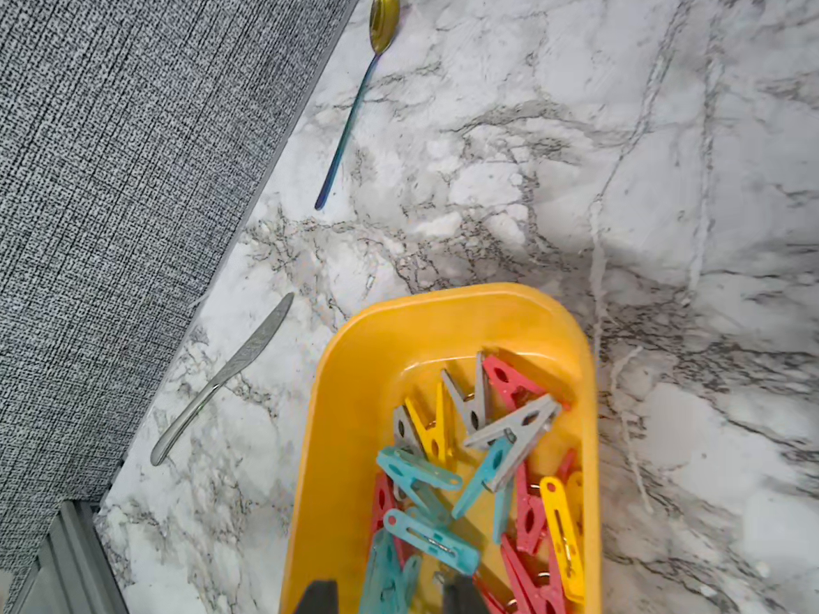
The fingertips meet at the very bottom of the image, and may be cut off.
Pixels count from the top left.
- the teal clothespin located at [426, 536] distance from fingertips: 0.187 m
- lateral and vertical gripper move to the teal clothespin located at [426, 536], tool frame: 0.021 m right; 0.128 m down
